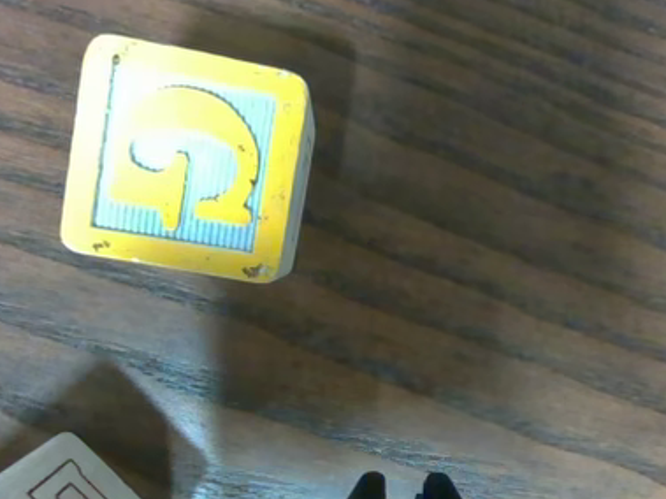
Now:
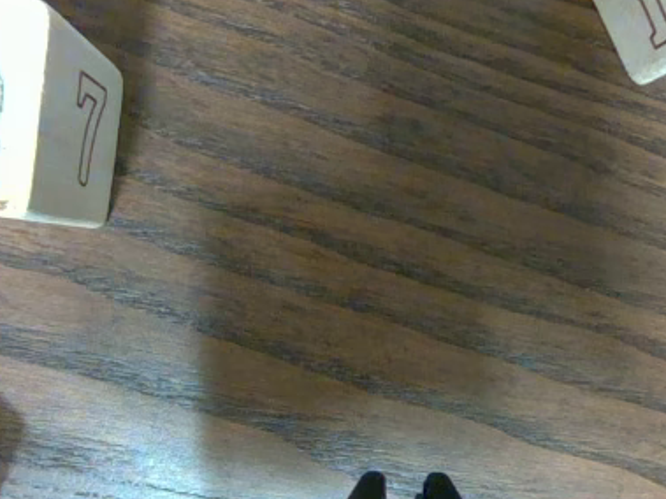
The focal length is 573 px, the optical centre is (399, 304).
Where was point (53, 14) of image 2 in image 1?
[306, 90]
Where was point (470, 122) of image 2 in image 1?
[638, 179]
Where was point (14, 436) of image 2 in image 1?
[195, 473]
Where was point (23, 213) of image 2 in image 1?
[272, 280]
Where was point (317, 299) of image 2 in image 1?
[485, 348]
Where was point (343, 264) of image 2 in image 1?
[512, 315]
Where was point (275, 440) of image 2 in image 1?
hidden
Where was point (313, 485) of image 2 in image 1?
out of view
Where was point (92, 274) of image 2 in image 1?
[275, 319]
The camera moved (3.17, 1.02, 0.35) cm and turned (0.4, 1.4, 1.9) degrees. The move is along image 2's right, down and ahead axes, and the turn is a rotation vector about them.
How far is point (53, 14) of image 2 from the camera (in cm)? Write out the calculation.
In image 1: (306, 90)
Lens distortion: small
With the camera's turn undone = (306, 90) rotated by (-0.4, -1.4, -1.9) degrees = (285, 97)
Shift in x = 285 - 53 = 232 px
Pixels from centre = 285 - 399 = -114 px
Depth = (focal length * move right - pixels from centre * move ahead) / shift = (573 * 3.17 - (-114) * 0.35) / 232 = (1816.41 - (-39.9)) / 232 = 1856.31 / 232 = 8.0 cm
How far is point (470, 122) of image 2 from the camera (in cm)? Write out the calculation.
In image 1: (638, 179)
Lens distortion: small
With the camera's turn undone = (638, 179) rotated by (-0.4, -1.4, -1.9) degrees = (617, 177)
Shift in x = 617 - 470 = 147 px
Pixels from centre = 617 - 399 = 218 px
Depth = (focal length * move right - pixels from centre * move ahead) / shift = (573 * 3.17 - 218 * 0.35) / 147 = (1816.41 - 76.3) / 147 = 1740.11 / 147 = 11.8 cm
